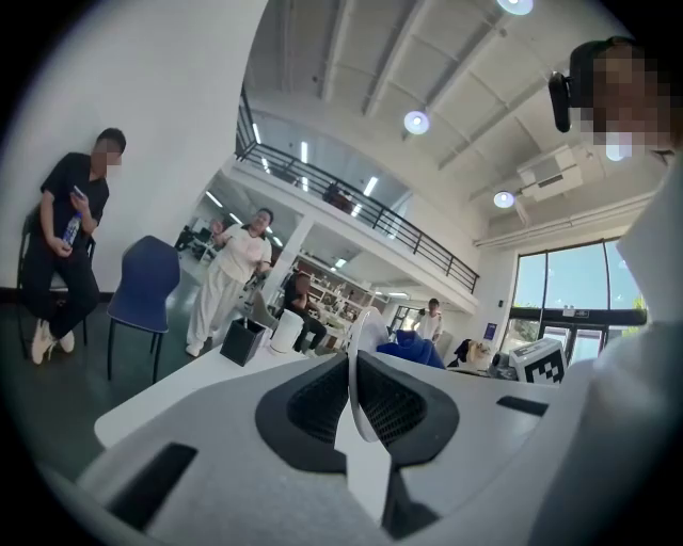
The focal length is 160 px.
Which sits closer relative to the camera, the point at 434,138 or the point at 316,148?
the point at 434,138

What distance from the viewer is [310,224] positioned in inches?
130.41

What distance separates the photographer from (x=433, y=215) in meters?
4.460

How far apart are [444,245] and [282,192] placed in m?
4.695

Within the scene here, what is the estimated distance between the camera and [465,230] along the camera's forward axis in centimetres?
465.9

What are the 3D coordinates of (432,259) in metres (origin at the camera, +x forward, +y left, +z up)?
(4.353, -2.467, 0.382)

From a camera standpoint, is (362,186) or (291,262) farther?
(362,186)

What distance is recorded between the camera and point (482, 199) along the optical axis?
4.240 metres

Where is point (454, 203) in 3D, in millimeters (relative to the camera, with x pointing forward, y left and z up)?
(4549, -3534, 2318)

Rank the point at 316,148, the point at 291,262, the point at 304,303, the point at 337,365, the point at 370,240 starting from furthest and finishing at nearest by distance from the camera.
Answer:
the point at 316,148 → the point at 370,240 → the point at 291,262 → the point at 304,303 → the point at 337,365

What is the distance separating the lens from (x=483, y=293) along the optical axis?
13.394 feet

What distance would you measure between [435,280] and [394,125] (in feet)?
16.518

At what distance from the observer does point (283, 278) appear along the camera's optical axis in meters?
3.092

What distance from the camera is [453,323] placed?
463.5 cm

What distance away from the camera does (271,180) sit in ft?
10.258

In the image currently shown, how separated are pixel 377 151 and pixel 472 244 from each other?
4.347 m

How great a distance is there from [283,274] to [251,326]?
8.981 feet

